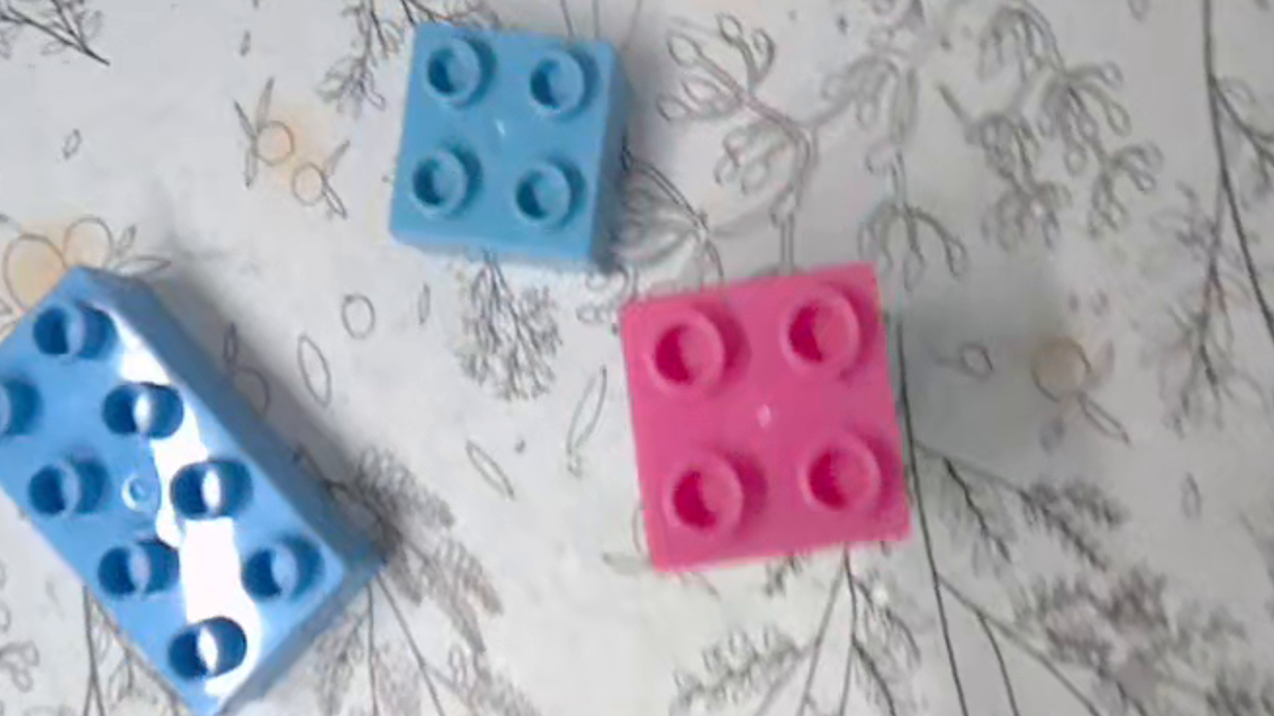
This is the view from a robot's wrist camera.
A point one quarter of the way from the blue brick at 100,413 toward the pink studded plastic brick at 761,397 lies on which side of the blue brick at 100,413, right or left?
right

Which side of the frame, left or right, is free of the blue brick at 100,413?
right

